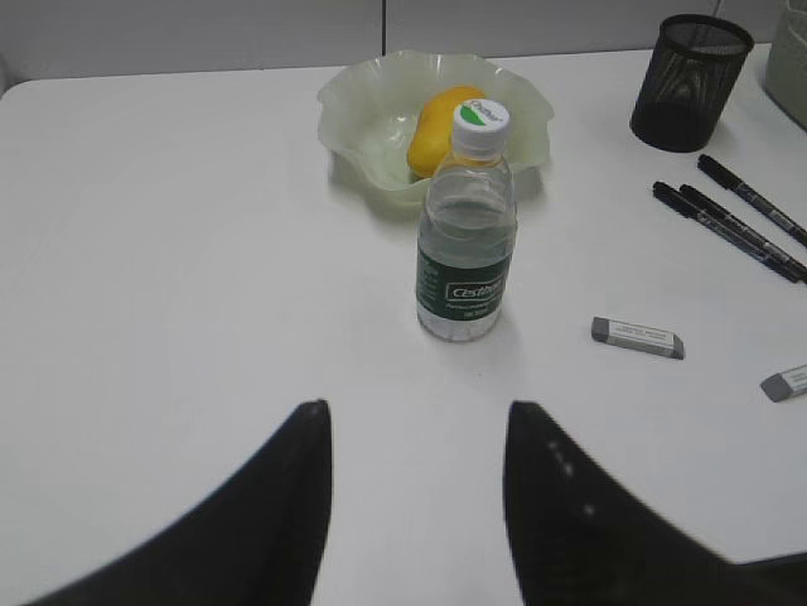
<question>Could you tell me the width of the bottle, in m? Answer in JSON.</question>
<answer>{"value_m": 0.058}</answer>
